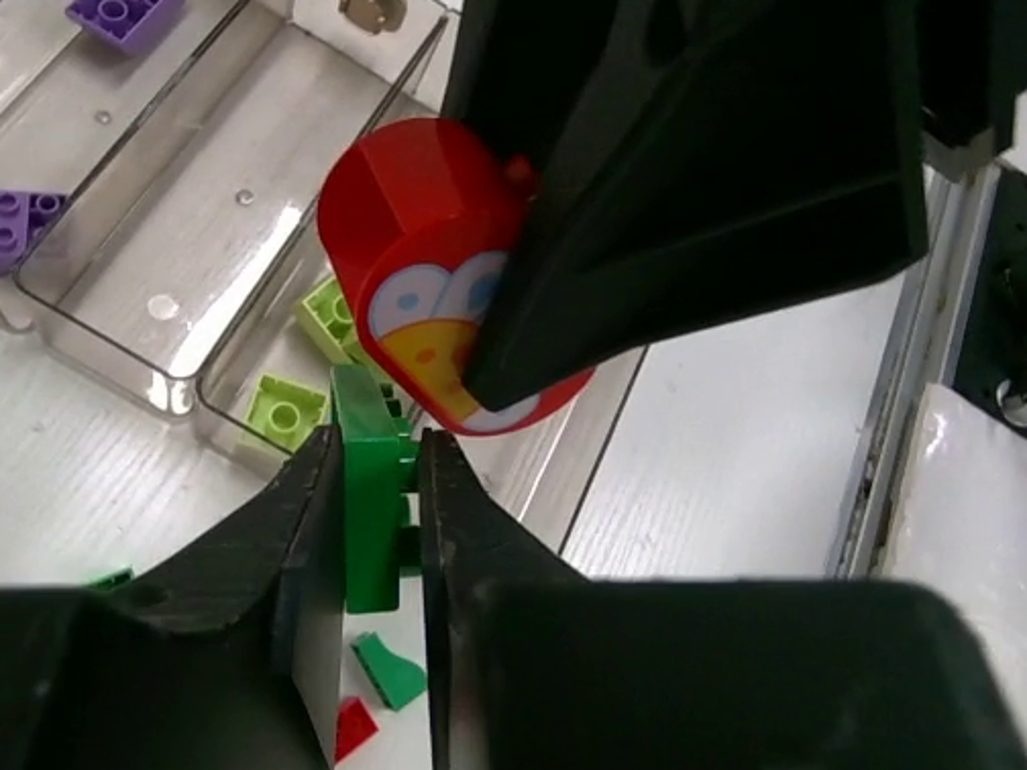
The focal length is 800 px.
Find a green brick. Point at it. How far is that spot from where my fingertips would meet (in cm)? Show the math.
Where the fingertips would meet: pixel (382, 444), depth ≈ 14.9 cm
Green brick: pixel (288, 408), depth ≈ 34.4 cm
Ahead = object depth - fingertip depth = 34.4 - 14.9 = 19.5 cm
Right of the fingertips ≈ -4.8 cm
Down from the fingertips ≈ 0.6 cm
Straight-line distance = sqrt(ahead^2 + right^2 + down^2) = sqrt(19.5^2 + (-4.8)^2 + 0.6^2) = 20.1 cm
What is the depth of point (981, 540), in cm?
44.4
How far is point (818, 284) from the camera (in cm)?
13.1
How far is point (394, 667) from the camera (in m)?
0.331
